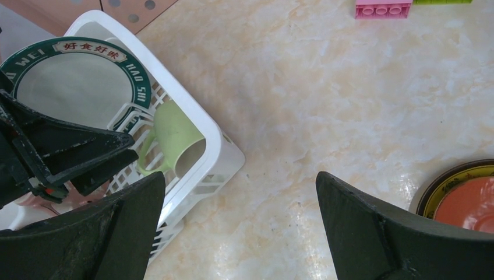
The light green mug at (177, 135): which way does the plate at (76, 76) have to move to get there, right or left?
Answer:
right
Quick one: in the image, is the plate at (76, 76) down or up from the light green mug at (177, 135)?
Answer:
up
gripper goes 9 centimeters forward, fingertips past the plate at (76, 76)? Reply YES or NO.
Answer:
NO
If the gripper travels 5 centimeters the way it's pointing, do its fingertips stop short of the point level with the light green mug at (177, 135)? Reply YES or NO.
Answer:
YES
